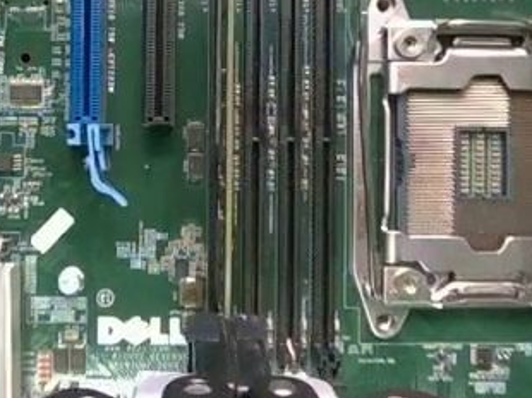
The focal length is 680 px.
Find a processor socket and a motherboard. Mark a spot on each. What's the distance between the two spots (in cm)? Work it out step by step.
Processor socket: pixel (479, 174), depth ≈ 20.0 cm
Motherboard: pixel (239, 24), depth ≈ 20.0 cm
Difference in the image plane ≈ 8.4 cm
Depth difference = 20.0 - 20.0 = 0.0 cm
Distance = √(difference in the image plane² + depth difference²) = √(8.4² + 0.0²) = 8.4 cm
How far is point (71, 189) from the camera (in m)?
0.20
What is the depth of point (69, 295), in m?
0.20
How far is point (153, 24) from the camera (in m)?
0.20
